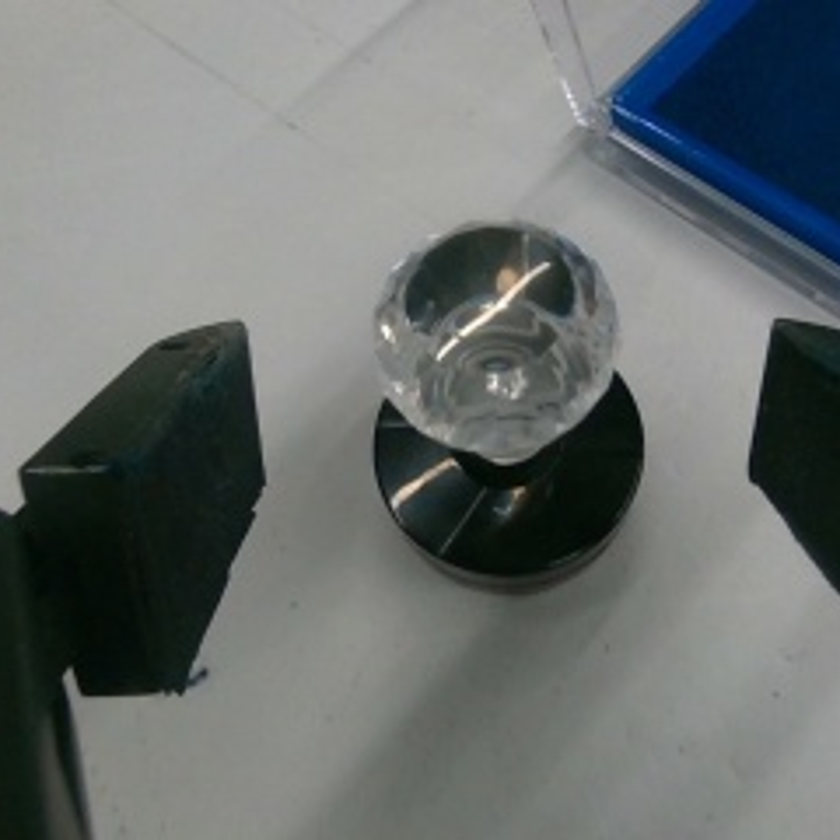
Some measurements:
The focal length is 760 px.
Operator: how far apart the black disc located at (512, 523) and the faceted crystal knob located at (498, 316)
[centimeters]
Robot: 5.2 cm
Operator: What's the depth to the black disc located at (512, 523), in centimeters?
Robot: 14.4 cm
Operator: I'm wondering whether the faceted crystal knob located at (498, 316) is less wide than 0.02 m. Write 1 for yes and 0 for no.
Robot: 0
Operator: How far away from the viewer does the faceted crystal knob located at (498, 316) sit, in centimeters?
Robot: 10.5 cm
